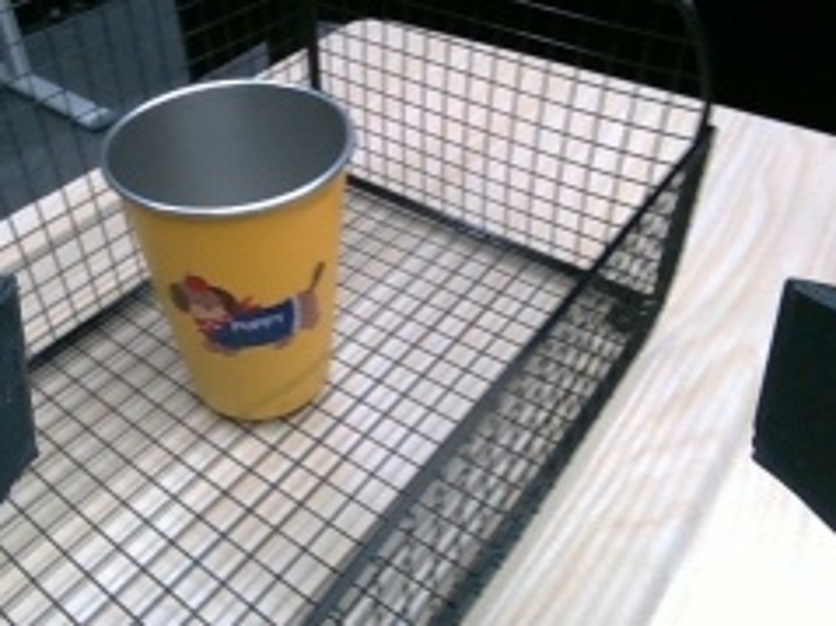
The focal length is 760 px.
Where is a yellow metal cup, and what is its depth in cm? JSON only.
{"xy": [243, 253], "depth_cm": 23.7}
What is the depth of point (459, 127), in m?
0.49
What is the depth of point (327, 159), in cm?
28.5
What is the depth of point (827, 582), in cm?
25.3
